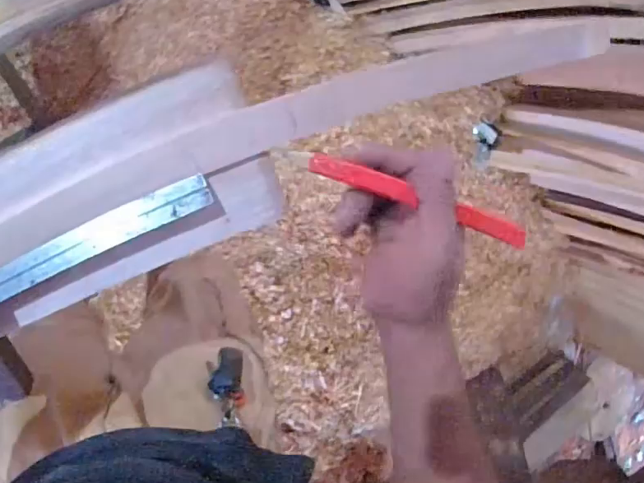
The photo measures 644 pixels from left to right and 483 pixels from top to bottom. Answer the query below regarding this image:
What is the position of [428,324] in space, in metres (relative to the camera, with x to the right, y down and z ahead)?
(0.068, 0.049, 0.310)

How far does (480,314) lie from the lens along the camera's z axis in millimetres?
1460

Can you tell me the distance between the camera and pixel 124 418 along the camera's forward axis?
47.8 centimetres

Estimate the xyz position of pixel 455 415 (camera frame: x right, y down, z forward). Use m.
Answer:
(0.098, 0.117, 0.336)

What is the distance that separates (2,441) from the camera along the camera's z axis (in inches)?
18.45

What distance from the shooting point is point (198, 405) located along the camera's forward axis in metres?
0.508

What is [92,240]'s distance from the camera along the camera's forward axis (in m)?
0.343

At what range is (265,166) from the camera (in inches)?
15.17

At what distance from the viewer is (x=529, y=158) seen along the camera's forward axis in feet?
4.394

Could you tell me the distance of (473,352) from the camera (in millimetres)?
1473

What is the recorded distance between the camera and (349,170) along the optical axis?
12.59 inches
